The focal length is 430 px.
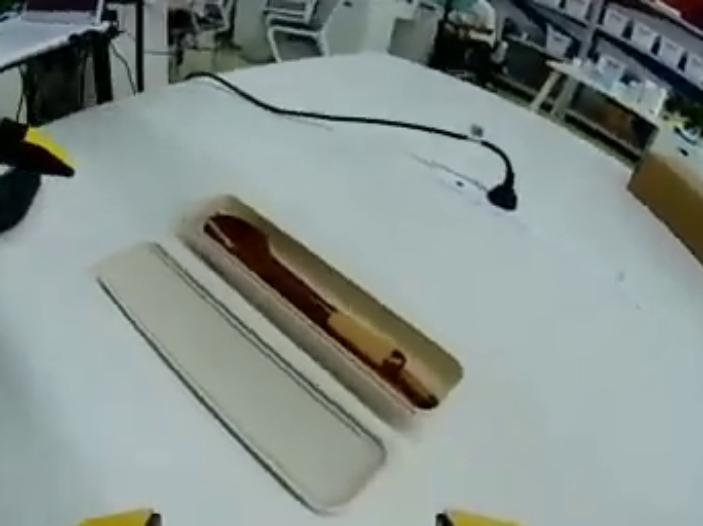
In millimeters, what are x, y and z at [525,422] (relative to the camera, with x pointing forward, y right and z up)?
(260, 120, -102)

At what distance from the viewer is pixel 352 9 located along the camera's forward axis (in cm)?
329.7

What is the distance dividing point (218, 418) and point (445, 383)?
131 millimetres

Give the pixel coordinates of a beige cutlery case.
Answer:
[329, 307]

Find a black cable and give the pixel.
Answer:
(373, 118)

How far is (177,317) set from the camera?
26.7 cm

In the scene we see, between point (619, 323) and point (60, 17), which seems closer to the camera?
point (619, 323)

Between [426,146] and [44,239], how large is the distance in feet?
1.568

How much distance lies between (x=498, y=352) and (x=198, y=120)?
0.457 metres

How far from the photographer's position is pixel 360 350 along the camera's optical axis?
0.257m

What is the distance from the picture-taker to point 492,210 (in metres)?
0.478

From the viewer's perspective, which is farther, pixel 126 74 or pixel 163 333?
pixel 126 74

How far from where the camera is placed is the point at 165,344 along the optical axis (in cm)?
24.9

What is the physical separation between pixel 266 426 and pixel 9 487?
15.2 cm

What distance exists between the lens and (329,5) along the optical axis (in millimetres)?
2413

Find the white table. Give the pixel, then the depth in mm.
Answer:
[597,360], 324 mm

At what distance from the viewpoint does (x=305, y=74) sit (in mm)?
774

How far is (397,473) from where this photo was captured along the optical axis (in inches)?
8.51

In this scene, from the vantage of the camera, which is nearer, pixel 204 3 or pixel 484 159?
pixel 484 159

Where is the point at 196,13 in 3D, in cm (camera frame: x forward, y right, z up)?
(249.9, -98.4, 176.7)
